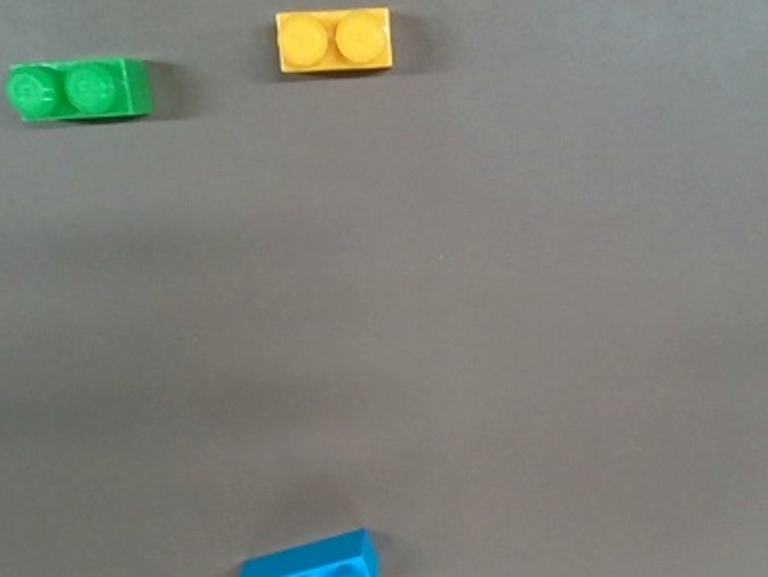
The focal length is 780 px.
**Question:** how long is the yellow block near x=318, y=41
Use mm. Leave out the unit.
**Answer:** 60

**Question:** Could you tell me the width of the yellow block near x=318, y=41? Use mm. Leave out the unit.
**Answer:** 31

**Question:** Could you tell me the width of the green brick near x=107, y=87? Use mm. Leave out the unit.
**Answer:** 31

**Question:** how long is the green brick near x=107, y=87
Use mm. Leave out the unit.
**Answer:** 74

